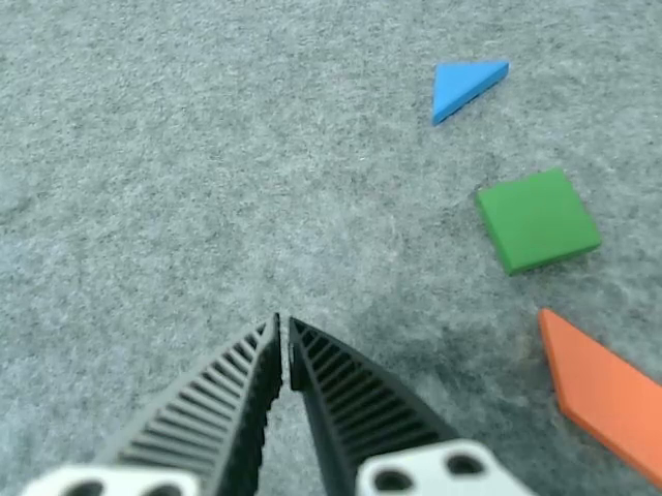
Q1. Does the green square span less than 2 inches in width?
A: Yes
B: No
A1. A: Yes

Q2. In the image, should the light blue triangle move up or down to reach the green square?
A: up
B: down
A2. B: down

